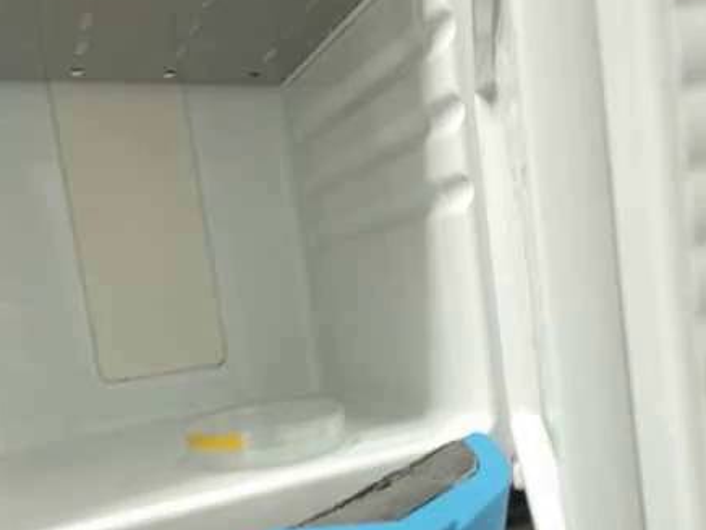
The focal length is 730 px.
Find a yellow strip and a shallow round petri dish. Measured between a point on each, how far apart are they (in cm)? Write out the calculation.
Yellow strip: at (209, 443), depth ≈ 38.0 cm
Shallow round petri dish: at (284, 431), depth ≈ 37.4 cm
Difference across the image ≈ 4.0 cm
Depth difference = 38.0 - 37.4 = 0.6 cm
Straight-line distance = √(difference across the image² + depth difference²) = √(4.0² + 0.6²) = 4.0 cm
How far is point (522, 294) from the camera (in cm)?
36.5
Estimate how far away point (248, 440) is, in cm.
37.0
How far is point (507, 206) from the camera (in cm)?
36.8
